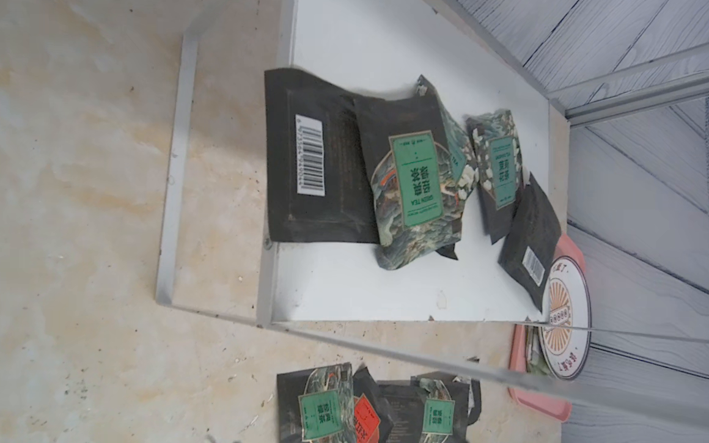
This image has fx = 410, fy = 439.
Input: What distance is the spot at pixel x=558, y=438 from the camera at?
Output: 74 centimeters, roughly.
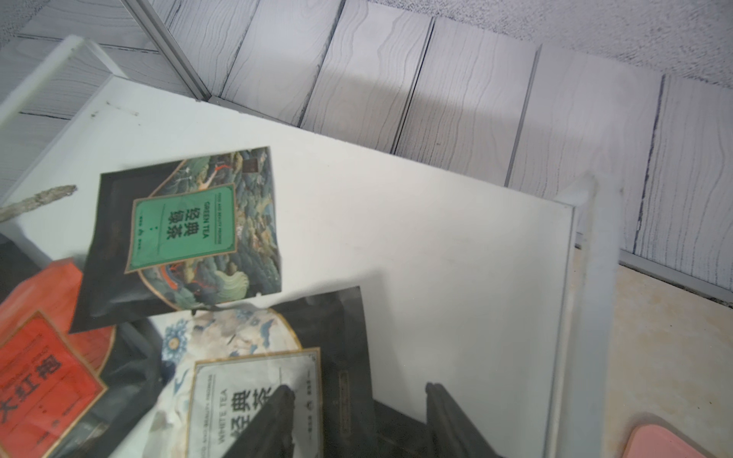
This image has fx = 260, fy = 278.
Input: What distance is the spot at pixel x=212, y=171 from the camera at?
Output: 14 centimeters, roughly.
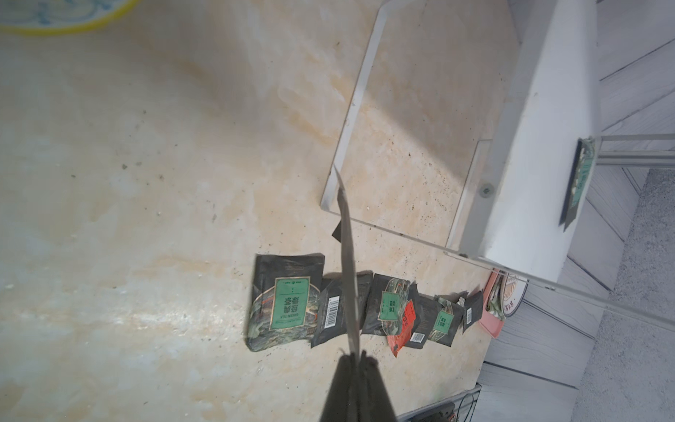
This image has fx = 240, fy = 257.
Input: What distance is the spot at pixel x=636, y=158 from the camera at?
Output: 61 centimeters, roughly.
